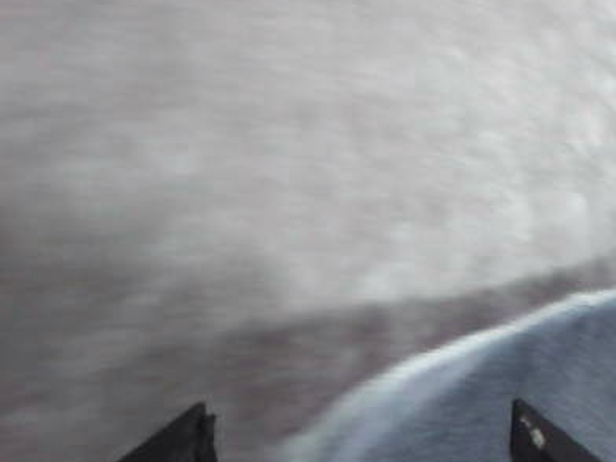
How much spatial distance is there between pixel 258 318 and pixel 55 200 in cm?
4.9

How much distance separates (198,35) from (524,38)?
0.127 meters

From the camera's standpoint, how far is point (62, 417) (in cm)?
13.0

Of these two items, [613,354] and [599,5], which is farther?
[599,5]

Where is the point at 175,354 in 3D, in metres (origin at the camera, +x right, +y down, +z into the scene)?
(-0.026, 0.025, 0.145)

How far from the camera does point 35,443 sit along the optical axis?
0.415 feet

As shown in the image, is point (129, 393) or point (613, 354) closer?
point (129, 393)

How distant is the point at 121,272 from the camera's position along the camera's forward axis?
0.140m

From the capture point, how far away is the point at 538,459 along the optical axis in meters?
0.101

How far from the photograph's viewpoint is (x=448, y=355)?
19.4 cm

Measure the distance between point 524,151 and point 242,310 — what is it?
4.75 inches

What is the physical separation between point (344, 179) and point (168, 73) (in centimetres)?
5.1

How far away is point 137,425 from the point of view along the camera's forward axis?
0.138 metres

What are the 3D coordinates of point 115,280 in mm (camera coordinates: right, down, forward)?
(-37, 10, 139)

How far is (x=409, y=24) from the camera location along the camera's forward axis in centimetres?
20.2

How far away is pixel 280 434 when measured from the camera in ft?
0.516

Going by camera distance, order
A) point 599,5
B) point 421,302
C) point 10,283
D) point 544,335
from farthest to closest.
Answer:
point 599,5
point 544,335
point 421,302
point 10,283

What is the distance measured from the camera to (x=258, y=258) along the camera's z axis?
0.160 meters

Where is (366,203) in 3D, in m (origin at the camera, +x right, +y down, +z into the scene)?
(0.015, -0.007, 0.183)

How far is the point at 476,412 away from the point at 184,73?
121 millimetres

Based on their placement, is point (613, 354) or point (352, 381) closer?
point (352, 381)

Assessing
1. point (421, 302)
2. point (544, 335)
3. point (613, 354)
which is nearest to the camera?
point (421, 302)
